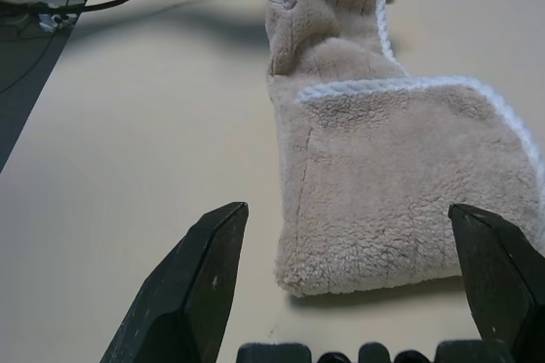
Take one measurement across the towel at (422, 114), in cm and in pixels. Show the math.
Physical size: about 13.8 cm
Edges: (276, 121), (513, 111)
Size in the image = sqrt((513 - 276)^2 + (121 - 111)^2) = 237 px
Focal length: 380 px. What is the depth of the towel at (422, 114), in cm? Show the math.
Depth = focal length * physical size / size in the image = 380 * 13.8 / 237 = 22.1 cm
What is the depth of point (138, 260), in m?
0.20
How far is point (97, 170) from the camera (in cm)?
24.4
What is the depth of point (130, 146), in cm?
26.0
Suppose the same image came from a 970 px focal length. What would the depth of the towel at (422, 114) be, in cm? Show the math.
Depth = focal length * physical size / size in the image = 970 * 13.8 / 237 = 56.5 cm
